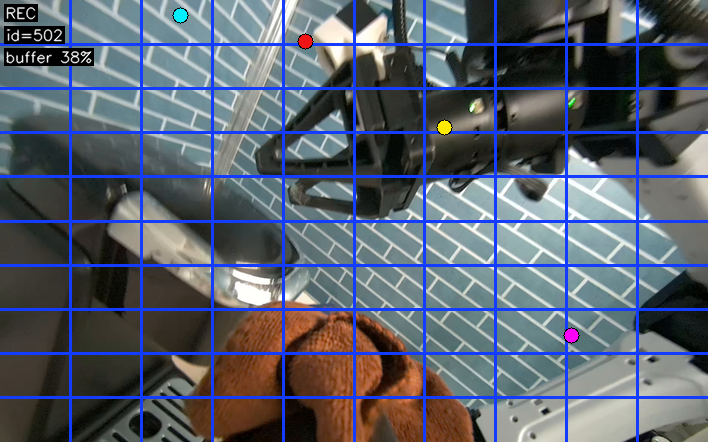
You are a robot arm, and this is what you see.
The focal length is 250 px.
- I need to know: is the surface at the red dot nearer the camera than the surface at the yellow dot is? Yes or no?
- No.
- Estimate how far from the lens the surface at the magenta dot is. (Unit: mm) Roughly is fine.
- 507 millimetres.
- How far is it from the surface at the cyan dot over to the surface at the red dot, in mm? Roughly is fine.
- 264 millimetres.
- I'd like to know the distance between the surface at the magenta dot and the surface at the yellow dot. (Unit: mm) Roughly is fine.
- 605 millimetres.
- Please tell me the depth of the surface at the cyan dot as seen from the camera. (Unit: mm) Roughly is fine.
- 473 millimetres.
